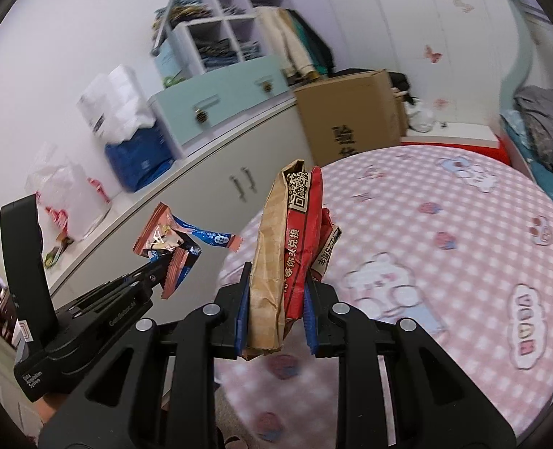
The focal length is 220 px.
From the viewpoint of this shot, is point <377, 239> under 40 centimetres away? Return a boolean. true
Let me know whether point <256, 262> is farther from the camera than 7.4 centimetres. Return a boolean. true
Give me the depth of point <422, 123>. [cm] About 107 centimetres.
Report the depth difference of point <407, 129> with respect to point <162, 199>. [cm] by 50 centimetres
Roughly how far is point <377, 239> from point <256, 262> in the actual scene? [cm] Approximately 21 centimetres.
is point <185, 186> behind point <403, 85> depth-wise
Return a boolean. false
